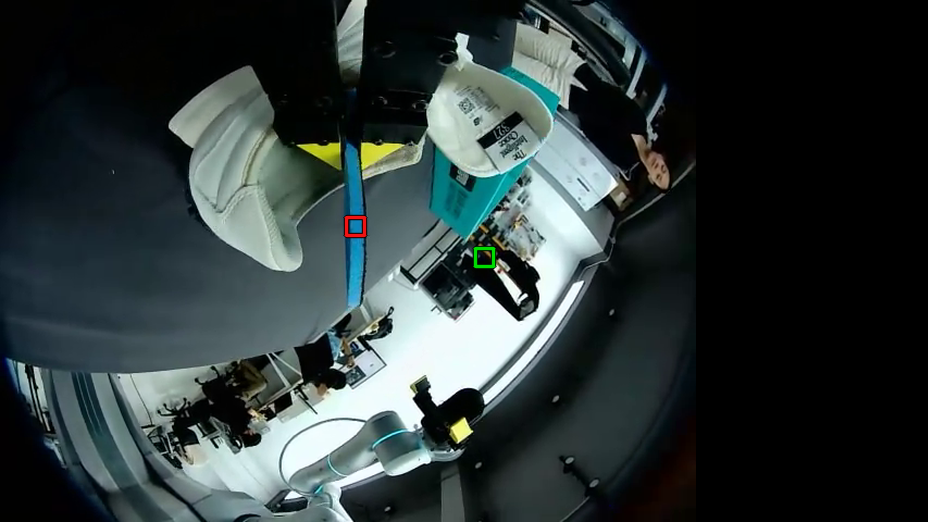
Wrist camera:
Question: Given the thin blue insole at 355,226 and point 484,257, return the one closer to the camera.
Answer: thin blue insole at 355,226

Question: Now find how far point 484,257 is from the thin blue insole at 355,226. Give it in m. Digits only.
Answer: 2.57

